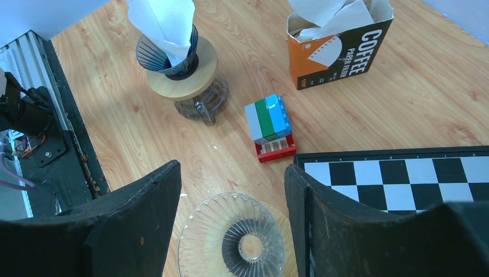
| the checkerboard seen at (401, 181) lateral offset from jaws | right by 0.232 m |
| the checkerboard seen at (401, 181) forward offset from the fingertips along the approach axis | 0.094 m |
